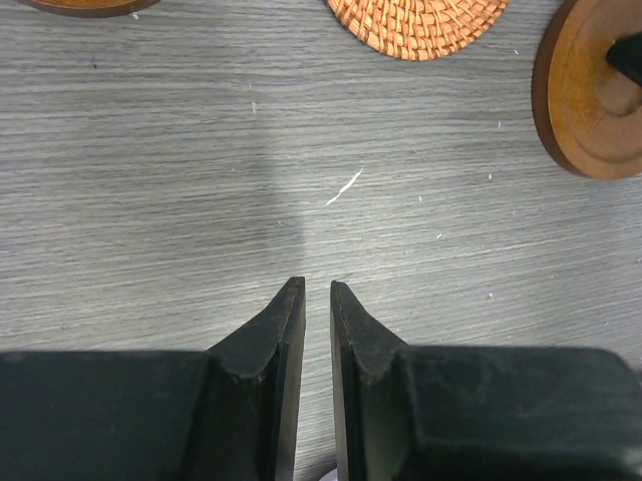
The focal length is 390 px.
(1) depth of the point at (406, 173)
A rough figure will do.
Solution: 20 centimeters
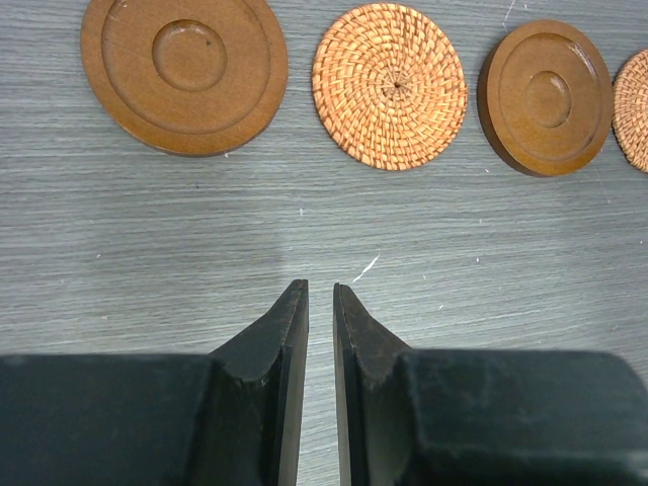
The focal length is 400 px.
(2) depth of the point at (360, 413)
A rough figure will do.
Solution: 5 centimeters
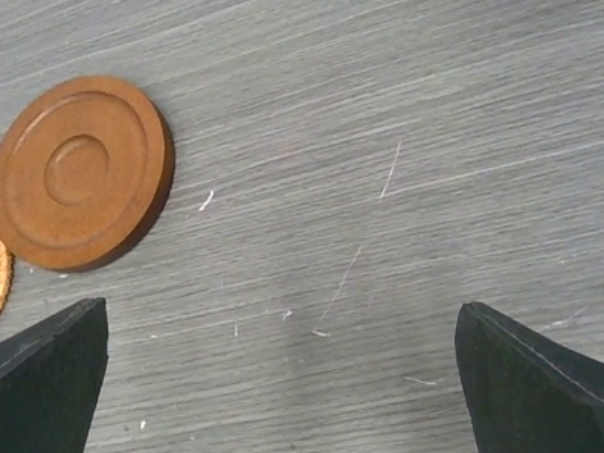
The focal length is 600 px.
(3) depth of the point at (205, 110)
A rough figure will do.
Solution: 32 centimeters
